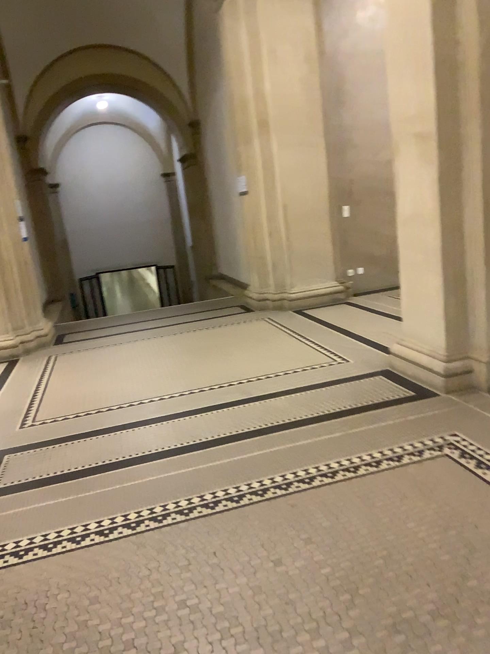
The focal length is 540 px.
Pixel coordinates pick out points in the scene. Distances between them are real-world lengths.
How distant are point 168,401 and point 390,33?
3.04m

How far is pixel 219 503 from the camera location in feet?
8.61

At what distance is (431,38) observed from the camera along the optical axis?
3311 millimetres

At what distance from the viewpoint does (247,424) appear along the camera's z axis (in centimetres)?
357

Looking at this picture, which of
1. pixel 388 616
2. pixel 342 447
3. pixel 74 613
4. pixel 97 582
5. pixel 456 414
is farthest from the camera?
pixel 456 414

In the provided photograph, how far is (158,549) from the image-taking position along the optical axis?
231 cm

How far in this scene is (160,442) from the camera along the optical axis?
345 cm

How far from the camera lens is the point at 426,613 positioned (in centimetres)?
179

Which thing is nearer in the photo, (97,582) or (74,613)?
(74,613)

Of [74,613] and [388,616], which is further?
[74,613]

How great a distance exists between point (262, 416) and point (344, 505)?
1261mm

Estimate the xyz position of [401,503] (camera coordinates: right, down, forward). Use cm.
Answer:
(71, 83, 244)

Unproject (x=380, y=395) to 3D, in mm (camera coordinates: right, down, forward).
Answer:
(939, 524, 3719)

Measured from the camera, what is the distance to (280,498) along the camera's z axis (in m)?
2.60

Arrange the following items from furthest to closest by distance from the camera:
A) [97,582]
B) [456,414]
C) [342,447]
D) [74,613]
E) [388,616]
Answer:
[456,414] > [342,447] > [97,582] > [74,613] > [388,616]

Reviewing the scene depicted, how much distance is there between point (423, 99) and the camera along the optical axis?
3441 mm

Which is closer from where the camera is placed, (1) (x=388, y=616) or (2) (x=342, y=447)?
(1) (x=388, y=616)

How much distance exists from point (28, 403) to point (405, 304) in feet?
10.2

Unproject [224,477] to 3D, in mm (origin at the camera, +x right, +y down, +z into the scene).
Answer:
(-103, 840, 2875)

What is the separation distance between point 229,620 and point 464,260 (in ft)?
8.72

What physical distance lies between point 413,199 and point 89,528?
2.87 meters

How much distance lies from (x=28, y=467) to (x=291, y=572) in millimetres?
1914

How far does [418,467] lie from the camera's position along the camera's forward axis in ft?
8.97
